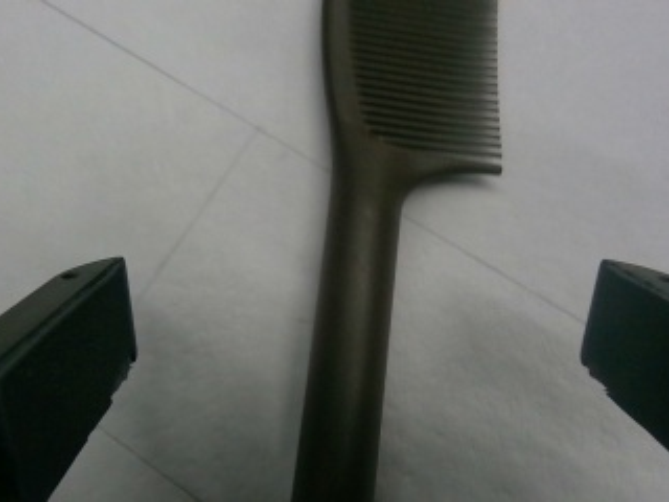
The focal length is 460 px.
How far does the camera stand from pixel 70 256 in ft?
0.411

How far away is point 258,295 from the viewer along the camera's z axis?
0.124 m

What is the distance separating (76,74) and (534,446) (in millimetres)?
167

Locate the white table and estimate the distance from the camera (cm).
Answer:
(30,126), 13.1 cm

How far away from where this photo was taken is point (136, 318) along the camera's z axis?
0.403 ft

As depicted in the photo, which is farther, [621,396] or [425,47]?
[425,47]

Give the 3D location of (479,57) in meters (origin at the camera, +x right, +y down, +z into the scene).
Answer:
(0.043, -0.057, 0.135)

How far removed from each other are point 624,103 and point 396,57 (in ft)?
0.221

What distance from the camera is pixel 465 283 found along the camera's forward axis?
0.126 meters

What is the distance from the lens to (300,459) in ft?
0.350

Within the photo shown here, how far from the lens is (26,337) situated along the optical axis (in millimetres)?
60

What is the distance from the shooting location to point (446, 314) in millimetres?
124

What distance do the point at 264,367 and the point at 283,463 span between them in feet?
0.083

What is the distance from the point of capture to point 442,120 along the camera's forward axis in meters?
0.128

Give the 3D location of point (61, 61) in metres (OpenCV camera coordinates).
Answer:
(-0.083, -0.058, 0.134)

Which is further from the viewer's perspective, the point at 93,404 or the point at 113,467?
the point at 113,467
